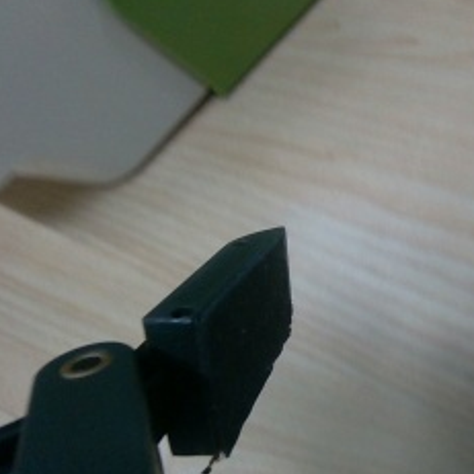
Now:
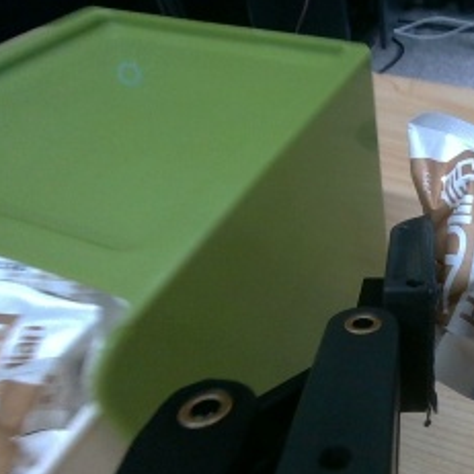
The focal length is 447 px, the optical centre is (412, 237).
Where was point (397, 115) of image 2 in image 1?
out of view
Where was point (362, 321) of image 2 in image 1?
on the gripper
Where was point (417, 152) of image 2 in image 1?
out of view
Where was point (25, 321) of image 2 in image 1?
out of view
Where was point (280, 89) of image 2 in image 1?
out of view
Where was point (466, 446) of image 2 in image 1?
[373, 82]
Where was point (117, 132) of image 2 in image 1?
out of view
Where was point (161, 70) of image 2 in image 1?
out of view
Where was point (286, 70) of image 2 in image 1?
out of view
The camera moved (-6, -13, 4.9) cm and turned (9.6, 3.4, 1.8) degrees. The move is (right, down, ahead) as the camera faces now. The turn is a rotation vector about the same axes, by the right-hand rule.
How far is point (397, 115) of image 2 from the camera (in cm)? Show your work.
Same point in image 1: out of view, so can't triangulate
Depth ≈ 36.9 cm
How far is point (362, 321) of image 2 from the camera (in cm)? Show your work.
Same point in image 1: it moves with the camera, so can't triangulate
Depth ≈ 7.3 cm
